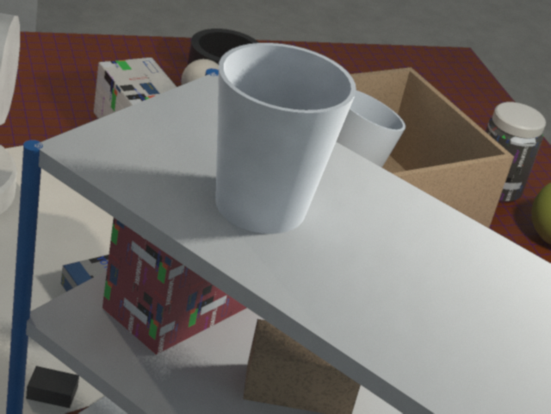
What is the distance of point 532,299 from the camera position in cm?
71.6

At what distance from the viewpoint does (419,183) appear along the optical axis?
1198 mm

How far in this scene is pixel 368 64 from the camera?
1.644 meters

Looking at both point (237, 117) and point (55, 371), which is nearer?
point (237, 117)

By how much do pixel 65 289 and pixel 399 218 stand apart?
0.464m

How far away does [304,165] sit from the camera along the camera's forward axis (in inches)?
27.18

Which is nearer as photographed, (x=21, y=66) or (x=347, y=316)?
(x=347, y=316)

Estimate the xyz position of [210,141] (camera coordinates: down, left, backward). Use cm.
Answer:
(-4.6, 4.5, -80.1)

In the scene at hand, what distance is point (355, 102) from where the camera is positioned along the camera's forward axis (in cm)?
130.1

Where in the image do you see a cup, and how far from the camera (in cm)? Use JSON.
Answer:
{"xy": [275, 139], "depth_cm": 67.2}

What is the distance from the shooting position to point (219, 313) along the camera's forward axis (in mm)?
866

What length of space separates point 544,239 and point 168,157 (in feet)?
2.218

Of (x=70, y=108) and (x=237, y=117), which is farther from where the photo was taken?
(x=70, y=108)

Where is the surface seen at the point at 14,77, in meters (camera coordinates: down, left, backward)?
(-0.133, 0.267, -1.177)

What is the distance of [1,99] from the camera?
1.114 meters

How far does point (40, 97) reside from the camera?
55.49 inches

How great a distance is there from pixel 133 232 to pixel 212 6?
2.972m

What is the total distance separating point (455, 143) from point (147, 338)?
0.599 metres
